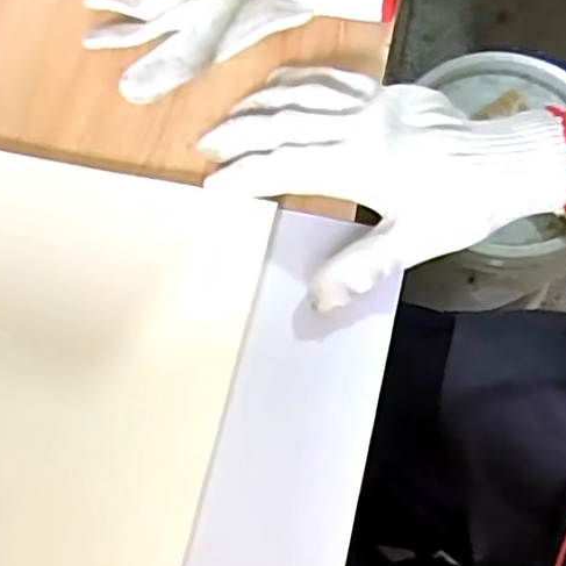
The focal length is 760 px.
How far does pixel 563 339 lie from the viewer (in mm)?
503

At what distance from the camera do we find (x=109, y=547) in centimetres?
33.5

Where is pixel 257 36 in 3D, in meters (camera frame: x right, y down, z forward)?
(-0.014, -0.139, 0.435)

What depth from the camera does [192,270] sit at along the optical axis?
1.252ft

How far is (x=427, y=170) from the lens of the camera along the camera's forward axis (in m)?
0.36

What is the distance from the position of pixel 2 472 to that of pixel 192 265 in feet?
0.43

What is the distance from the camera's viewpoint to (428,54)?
1.46m

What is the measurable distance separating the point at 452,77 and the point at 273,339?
56.4 cm

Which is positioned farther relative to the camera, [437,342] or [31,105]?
[437,342]

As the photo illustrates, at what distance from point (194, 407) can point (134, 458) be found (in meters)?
0.04

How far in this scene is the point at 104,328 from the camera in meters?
0.37

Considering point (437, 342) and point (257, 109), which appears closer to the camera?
point (257, 109)

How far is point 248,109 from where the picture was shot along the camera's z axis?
40.3cm

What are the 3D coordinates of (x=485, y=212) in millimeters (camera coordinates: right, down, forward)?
(96, -33, 357)

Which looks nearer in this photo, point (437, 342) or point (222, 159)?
point (222, 159)

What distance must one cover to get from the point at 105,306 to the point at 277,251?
0.293 ft

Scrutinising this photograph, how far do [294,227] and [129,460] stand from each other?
0.14m

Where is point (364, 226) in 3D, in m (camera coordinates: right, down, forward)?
(0.042, -0.029, 0.390)

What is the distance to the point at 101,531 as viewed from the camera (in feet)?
1.11

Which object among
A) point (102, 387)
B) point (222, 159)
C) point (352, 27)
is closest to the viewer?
point (102, 387)

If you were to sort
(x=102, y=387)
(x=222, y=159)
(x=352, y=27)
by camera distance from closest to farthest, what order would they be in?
1. (x=102, y=387)
2. (x=222, y=159)
3. (x=352, y=27)

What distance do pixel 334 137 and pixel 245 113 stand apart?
2.22 inches

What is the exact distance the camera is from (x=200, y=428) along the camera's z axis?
14.07 inches
